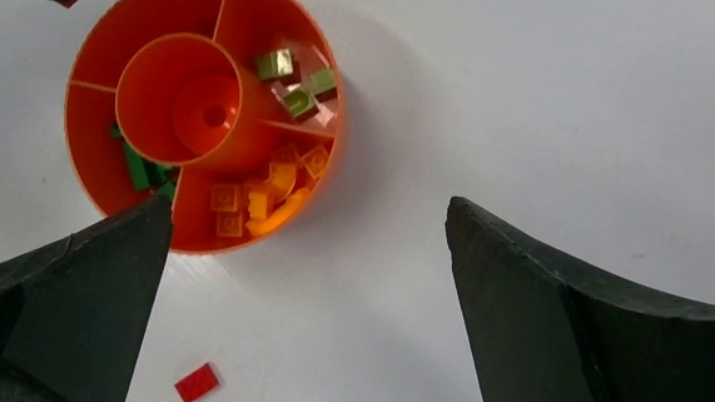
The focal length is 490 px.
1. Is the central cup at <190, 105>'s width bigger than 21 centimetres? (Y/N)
N
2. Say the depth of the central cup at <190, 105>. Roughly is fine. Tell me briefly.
Looks like 28 centimetres.
